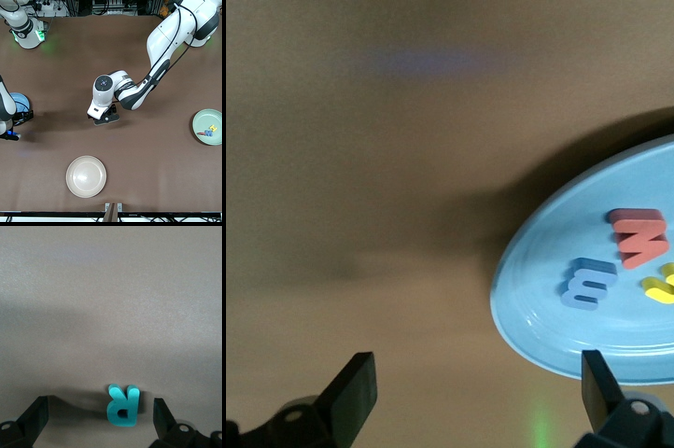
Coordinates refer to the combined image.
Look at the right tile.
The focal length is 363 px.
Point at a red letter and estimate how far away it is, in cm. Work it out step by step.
Location: (638, 237)
Opposite edges: (617, 241), (665, 225)
Size in the image = √((665 - 617)² + (241 - 225)²) = 51 px
Physical size ≈ 2.4 cm
Depth = focal length · physical size / size in the image = 363 · 2.4 / 51 = 17.1 cm
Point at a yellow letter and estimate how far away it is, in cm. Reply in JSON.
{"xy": [669, 285], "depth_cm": 20.5}
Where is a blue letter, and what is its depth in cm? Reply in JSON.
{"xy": [590, 283], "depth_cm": 20.2}
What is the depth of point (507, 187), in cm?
16.7
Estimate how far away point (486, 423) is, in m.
0.381
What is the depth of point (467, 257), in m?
0.200
